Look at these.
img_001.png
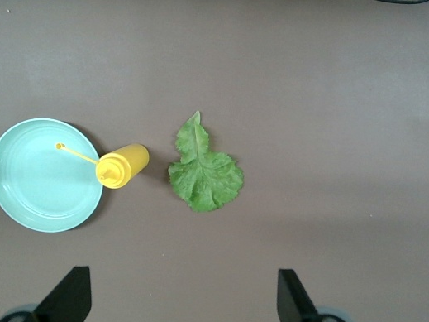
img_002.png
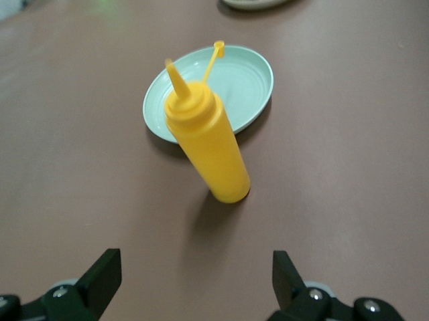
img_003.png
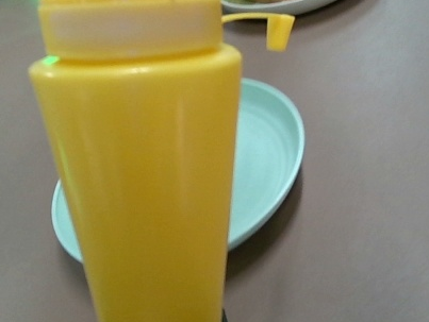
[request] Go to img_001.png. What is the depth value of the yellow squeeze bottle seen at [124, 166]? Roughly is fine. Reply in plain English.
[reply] The camera's distance to the yellow squeeze bottle seen at [124, 166] comes out to 414 mm.
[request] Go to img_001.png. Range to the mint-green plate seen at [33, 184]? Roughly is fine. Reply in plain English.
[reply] From the lens, the mint-green plate seen at [33, 184] is about 556 mm away.
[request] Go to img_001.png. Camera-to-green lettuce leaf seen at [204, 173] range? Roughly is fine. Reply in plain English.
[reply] The green lettuce leaf seen at [204, 173] lies at roughly 553 mm from the camera.
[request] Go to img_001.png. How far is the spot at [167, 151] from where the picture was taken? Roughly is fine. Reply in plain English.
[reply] The distance from the camera to the spot at [167, 151] is 557 mm.
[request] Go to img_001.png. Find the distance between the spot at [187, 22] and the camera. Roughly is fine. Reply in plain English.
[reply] The distance from the camera to the spot at [187, 22] is 527 mm.
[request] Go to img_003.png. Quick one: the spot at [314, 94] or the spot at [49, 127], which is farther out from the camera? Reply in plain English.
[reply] Of the spot at [49, 127] and the spot at [314, 94], the one farther from the camera is the spot at [314, 94].
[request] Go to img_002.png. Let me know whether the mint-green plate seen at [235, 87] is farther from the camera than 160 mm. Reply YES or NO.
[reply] YES
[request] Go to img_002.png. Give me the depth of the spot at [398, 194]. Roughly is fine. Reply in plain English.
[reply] The spot at [398, 194] is at a depth of 253 mm.
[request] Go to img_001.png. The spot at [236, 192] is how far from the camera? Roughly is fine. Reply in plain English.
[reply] Looking through the camera, the spot at [236, 192] is about 561 mm away.
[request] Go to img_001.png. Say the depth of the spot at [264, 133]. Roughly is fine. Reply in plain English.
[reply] Seen from the camera, the spot at [264, 133] lies at a depth of 552 mm.
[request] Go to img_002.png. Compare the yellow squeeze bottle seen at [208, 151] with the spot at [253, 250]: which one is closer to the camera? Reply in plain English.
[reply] Of the yellow squeeze bottle seen at [208, 151] and the spot at [253, 250], the camera is closer to the yellow squeeze bottle seen at [208, 151].
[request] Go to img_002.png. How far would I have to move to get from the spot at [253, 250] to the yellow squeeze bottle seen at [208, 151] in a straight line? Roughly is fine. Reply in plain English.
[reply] As the crow flies, the spot at [253, 250] to the yellow squeeze bottle seen at [208, 151] is 120 mm.
